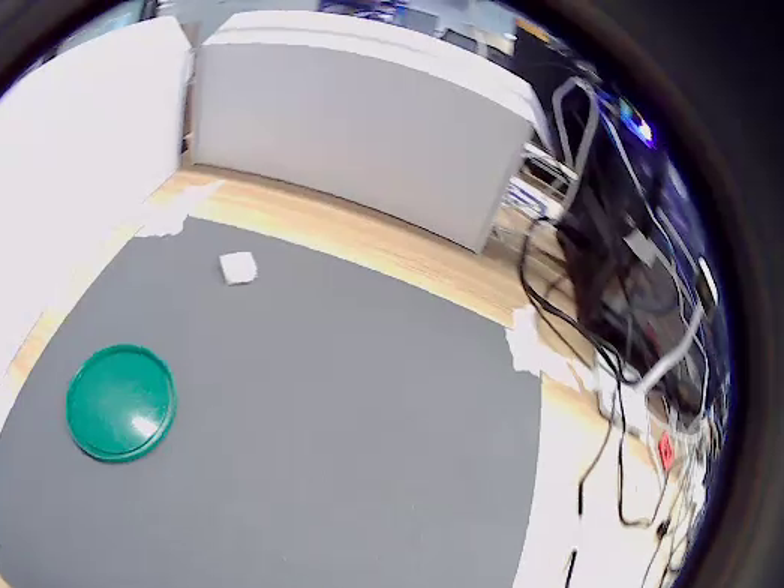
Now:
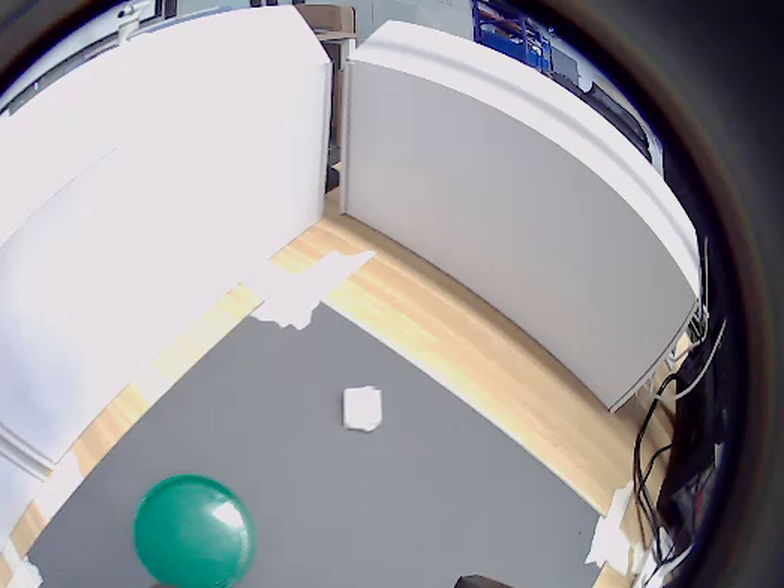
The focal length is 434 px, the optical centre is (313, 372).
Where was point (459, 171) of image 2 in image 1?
[290, 98]
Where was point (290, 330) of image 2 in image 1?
[168, 237]
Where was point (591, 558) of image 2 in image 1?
[519, 366]
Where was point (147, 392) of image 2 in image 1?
[63, 308]
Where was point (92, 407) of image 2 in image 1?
[21, 329]
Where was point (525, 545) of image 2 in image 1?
[431, 350]
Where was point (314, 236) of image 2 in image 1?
[174, 181]
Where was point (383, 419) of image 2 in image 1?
[257, 271]
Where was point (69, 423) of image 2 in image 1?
[4, 345]
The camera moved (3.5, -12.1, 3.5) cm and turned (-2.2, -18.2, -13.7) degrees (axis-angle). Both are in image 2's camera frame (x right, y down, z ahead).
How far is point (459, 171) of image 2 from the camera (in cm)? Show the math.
Same point in image 1: (290, 98)
Lens distortion: too large to triangulate
Estimated depth: about 26.3 cm
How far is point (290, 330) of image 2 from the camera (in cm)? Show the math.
Same point in image 1: (168, 237)
Lens distortion: too large to triangulate
Estimated depth: about 33.2 cm
